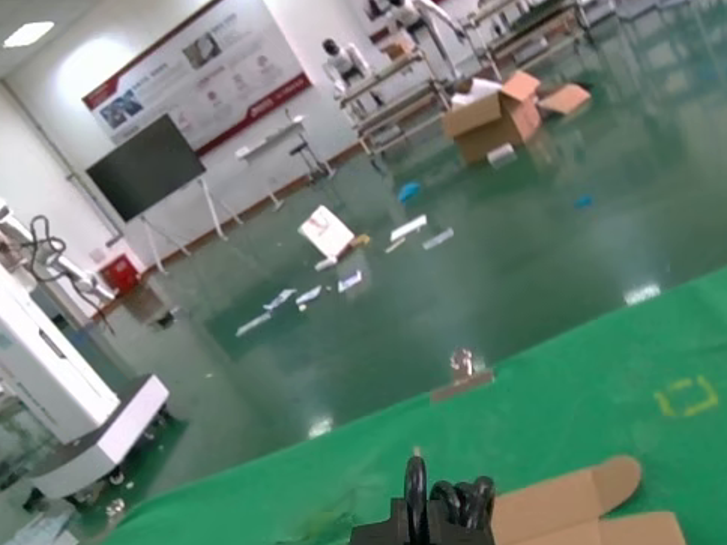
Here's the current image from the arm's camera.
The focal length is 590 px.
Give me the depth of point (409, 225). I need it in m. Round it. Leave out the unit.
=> 4.12
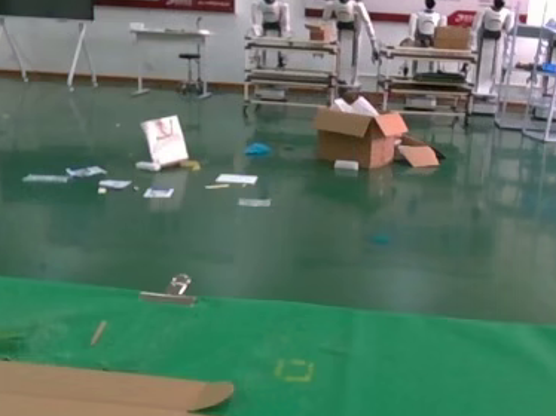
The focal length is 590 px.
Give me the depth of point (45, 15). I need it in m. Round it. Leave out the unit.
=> 7.11
